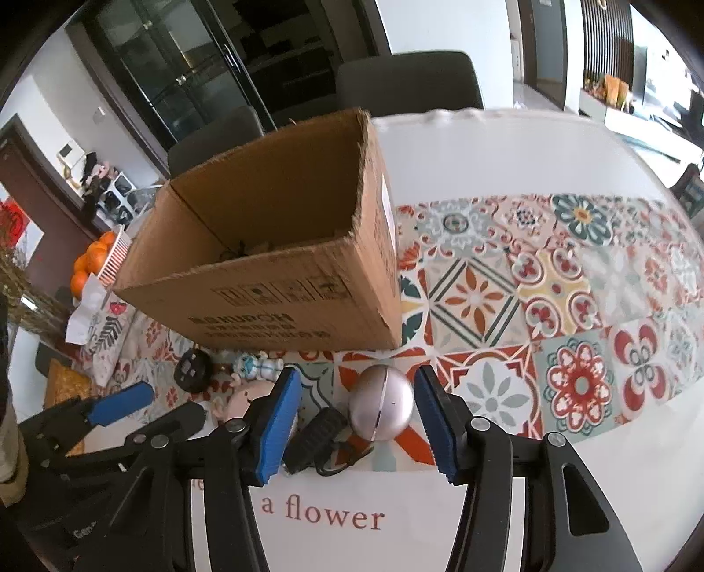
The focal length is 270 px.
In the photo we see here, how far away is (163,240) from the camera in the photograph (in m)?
0.233

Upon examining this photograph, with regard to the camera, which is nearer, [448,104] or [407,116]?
[407,116]

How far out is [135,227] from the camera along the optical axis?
619mm

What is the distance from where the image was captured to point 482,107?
1.652ft

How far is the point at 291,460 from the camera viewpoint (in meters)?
0.189

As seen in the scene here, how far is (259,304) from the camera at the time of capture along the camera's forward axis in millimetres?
162

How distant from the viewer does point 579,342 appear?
0.615ft

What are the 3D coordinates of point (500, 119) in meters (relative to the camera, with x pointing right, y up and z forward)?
(0.285, 0.364, 0.387)

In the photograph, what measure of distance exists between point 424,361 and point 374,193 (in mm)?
148

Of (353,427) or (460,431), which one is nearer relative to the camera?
(460,431)

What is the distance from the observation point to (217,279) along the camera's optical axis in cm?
13.6

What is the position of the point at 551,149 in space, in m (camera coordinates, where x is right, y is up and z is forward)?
(0.332, 0.260, 0.314)

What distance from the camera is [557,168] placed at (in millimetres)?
292

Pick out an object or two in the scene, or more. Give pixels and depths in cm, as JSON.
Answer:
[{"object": "patterned tablecloth", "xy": [550, 307], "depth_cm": 21.3}, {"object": "black adapter", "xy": [314, 435], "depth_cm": 19.5}]

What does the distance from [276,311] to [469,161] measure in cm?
35.1

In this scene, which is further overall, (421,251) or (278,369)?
(421,251)

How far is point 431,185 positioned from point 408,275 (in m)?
0.150

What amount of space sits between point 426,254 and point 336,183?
119 millimetres
